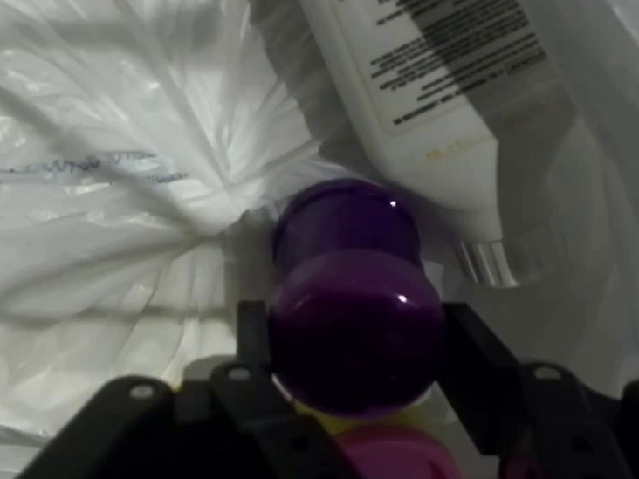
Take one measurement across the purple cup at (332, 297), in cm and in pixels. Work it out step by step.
Physical size ≈ 3.7 cm
Edges: (274, 297), (439, 297)
Size in the image = 439 - 274 = 165 px
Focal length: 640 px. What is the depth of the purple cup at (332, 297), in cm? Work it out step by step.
Distance from the camera = focal length * physical size / size in the image = 640 * 3.7 / 165 = 14.4 cm
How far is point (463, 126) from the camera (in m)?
0.153
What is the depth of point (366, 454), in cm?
18.4
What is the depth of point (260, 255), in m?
0.207
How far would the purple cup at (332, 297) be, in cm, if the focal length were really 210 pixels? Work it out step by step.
Distance from the camera = focal length * physical size / size in the image = 210 * 3.7 / 165 = 4.7 cm
